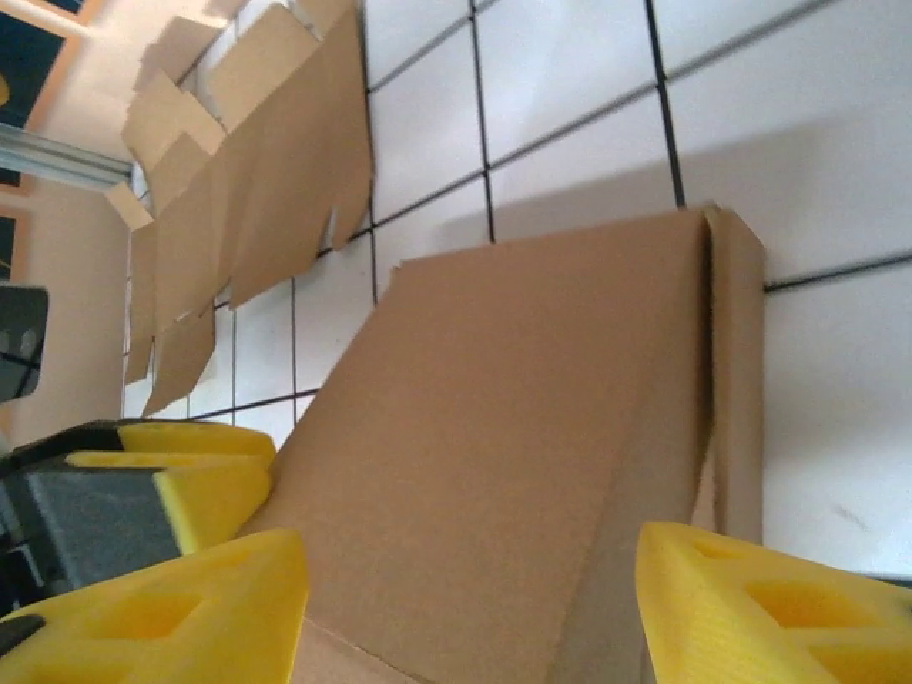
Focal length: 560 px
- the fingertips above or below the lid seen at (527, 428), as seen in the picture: Below.
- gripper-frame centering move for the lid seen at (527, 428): 1.9 centimeters to the right / 2.3 centimeters down.
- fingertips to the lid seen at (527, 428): 7.6 centimeters.
